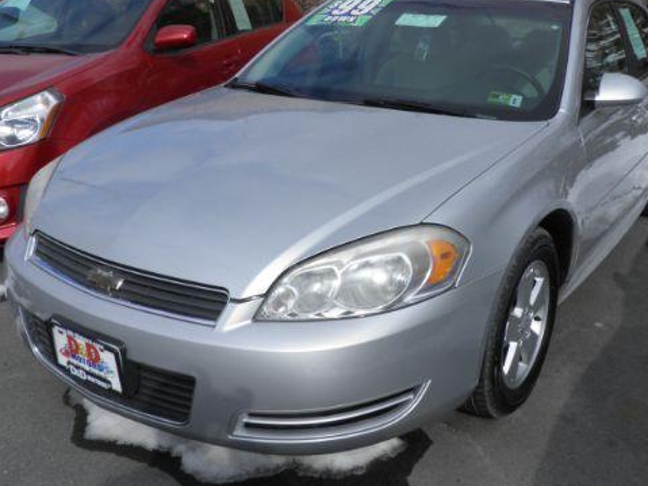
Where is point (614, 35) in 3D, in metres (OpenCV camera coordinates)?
(1.41, -1.00, 3.37)

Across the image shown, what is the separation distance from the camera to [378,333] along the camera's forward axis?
1881 millimetres

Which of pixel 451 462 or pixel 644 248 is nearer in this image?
pixel 451 462

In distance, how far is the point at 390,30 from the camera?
126 inches

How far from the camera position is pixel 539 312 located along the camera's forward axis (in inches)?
104

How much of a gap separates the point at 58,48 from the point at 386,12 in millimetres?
2065

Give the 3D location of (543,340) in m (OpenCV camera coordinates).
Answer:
(0.83, 0.37, 2.68)

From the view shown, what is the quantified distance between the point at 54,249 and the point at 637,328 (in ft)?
8.22

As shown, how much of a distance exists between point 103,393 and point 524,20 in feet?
7.32

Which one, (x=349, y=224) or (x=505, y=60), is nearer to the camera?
(x=349, y=224)

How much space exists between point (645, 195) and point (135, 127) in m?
2.74

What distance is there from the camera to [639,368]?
290 centimetres

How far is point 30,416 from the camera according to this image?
8.51 feet

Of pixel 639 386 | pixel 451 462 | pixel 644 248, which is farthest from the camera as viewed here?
pixel 644 248

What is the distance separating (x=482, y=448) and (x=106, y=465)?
4.04 ft

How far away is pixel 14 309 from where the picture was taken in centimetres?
247

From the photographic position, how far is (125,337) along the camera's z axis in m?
2.00

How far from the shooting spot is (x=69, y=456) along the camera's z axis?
2.37 metres

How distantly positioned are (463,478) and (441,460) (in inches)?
3.9

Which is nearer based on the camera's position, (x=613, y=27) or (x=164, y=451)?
(x=164, y=451)

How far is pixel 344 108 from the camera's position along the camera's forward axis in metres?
2.85

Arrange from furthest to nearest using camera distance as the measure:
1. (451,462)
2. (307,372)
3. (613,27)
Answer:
(613,27), (451,462), (307,372)

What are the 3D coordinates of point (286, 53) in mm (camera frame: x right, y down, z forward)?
(-183, -919, 3441)
